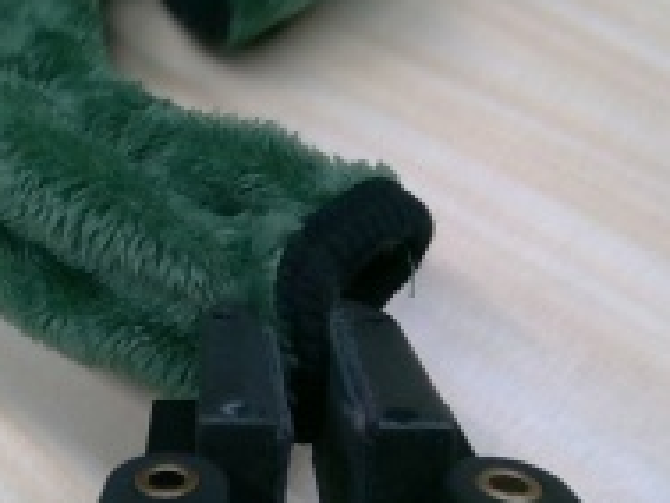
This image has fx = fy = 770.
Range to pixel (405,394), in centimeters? Approximately 7.6 centimeters.
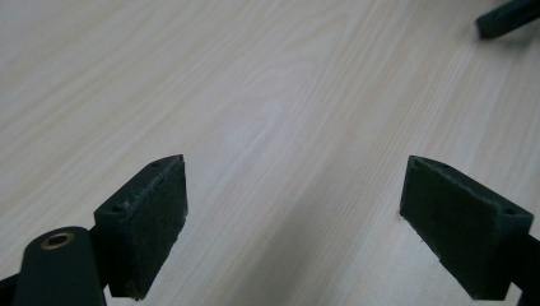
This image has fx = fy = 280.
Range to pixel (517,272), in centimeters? Approximately 6.6 centimeters.
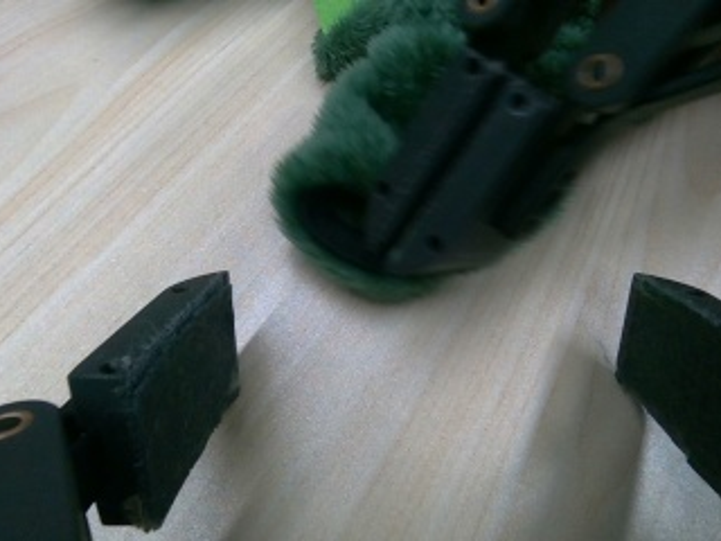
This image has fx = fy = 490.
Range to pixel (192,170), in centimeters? Approximately 13.1 centimeters.
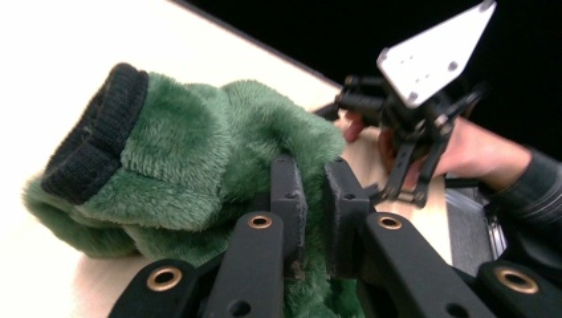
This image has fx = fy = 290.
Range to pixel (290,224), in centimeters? Approximately 8.2 centimeters.
